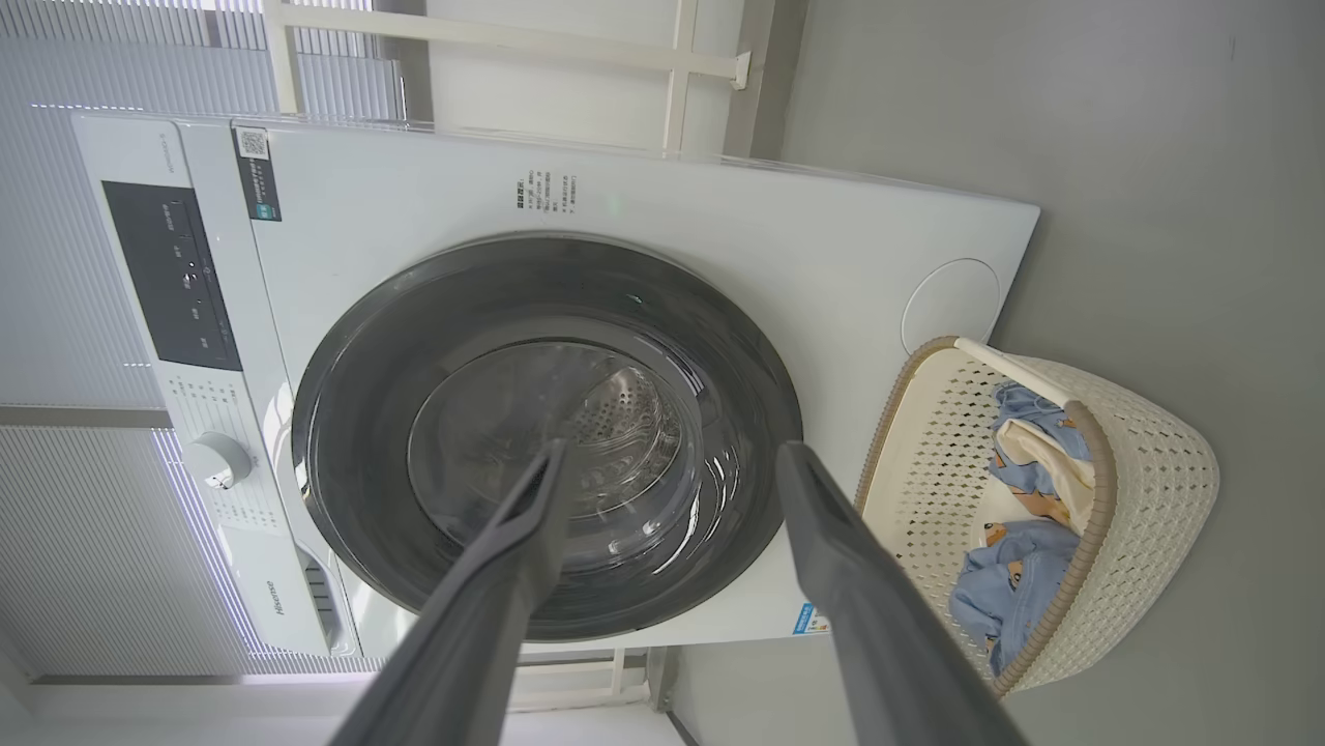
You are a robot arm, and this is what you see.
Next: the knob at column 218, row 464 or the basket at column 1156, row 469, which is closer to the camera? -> The closer one is the basket.
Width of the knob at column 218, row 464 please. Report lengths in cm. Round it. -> Approximately 5cm.
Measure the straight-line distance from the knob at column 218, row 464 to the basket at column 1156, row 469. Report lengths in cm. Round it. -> Estimated: 73cm.
